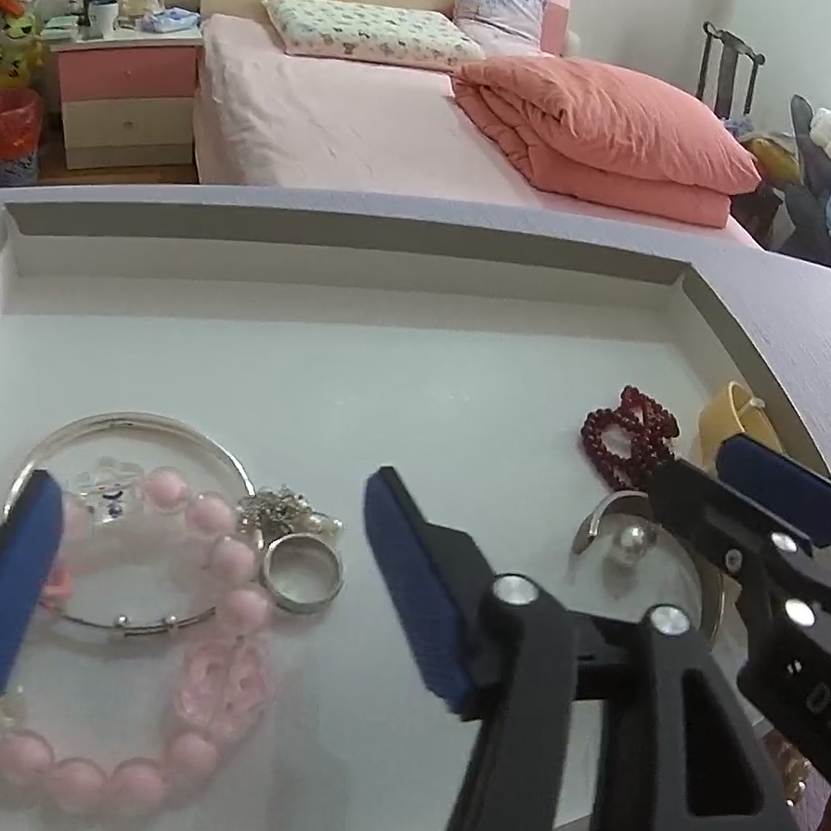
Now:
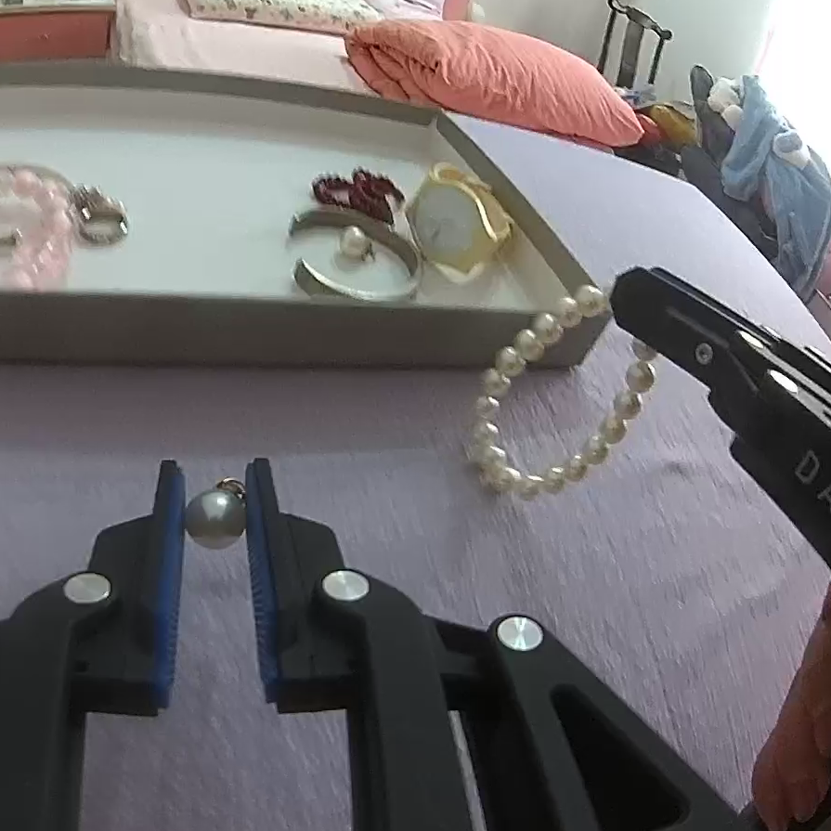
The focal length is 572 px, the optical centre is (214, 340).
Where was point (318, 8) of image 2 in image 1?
[418, 42]
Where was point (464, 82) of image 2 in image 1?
[591, 133]
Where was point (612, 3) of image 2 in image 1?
[707, 28]
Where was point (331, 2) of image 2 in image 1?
[431, 35]
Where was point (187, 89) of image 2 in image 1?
[388, 245]
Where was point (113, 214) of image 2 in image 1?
[320, 548]
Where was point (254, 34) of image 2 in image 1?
[355, 72]
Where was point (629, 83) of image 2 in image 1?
[725, 112]
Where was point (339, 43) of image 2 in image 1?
[444, 80]
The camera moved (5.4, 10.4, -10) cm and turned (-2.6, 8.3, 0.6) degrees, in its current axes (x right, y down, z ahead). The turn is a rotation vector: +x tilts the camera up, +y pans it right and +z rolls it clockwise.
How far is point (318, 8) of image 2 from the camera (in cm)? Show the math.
In image 1: (418, 42)
Lens distortion: too large to triangulate
Depth ≈ 158.7 cm
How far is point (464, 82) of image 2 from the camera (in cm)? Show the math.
In image 1: (591, 133)
Lens distortion: too large to triangulate
Depth ≈ 106.0 cm
